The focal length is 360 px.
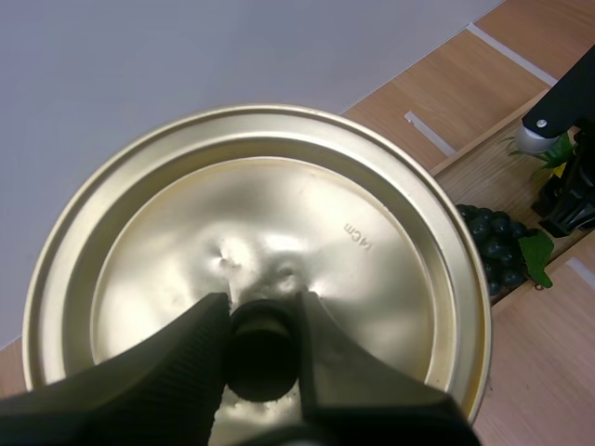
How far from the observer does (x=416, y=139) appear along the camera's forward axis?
0.463 m

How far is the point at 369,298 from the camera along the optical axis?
0.154 m

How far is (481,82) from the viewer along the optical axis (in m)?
0.477

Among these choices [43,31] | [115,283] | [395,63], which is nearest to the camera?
[115,283]

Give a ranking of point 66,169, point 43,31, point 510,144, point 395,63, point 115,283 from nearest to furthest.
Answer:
point 115,283 < point 43,31 < point 66,169 < point 510,144 < point 395,63

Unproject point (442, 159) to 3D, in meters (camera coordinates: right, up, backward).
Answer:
(0.172, 0.078, -0.446)

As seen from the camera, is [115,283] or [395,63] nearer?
[115,283]

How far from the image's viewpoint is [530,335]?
0.356m

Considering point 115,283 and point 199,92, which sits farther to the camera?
point 199,92

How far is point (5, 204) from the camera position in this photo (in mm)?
309

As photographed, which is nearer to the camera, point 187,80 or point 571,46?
point 187,80

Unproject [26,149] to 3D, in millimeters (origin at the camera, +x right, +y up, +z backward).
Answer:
(-220, 58, -283)

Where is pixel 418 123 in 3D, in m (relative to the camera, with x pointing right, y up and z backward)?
(0.150, 0.129, -0.472)

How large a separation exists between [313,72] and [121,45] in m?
0.207

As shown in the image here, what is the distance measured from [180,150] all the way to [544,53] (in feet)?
1.731

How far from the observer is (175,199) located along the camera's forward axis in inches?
6.19

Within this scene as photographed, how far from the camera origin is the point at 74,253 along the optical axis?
0.482ft

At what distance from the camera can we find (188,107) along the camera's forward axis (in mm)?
345

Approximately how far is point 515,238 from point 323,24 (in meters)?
0.285

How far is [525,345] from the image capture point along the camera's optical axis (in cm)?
35.4

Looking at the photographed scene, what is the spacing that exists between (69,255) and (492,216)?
1.174 ft

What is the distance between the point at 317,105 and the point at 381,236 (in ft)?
1.108

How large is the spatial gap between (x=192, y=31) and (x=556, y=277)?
1.372 feet
